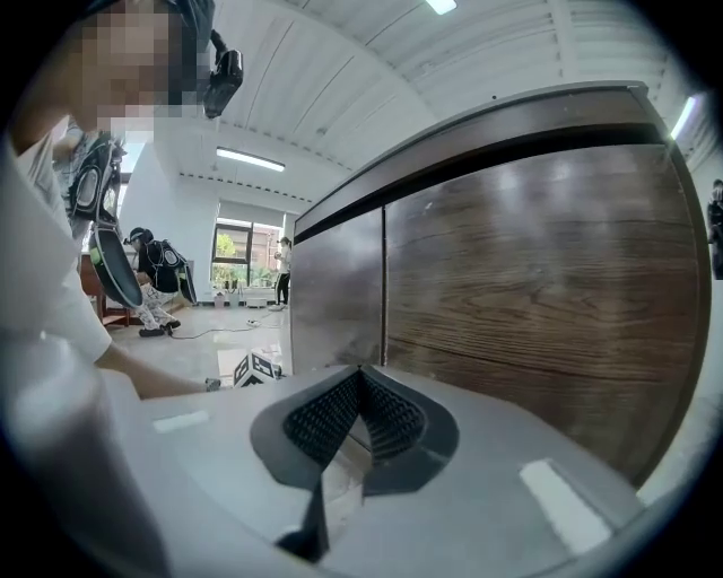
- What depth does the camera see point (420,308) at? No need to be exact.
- 8 in
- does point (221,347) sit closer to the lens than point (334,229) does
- no
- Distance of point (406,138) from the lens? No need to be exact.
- 89 in
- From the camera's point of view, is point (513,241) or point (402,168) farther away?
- point (402,168)
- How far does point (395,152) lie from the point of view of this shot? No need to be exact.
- 9 in
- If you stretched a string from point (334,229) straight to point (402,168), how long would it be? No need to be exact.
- 7 in
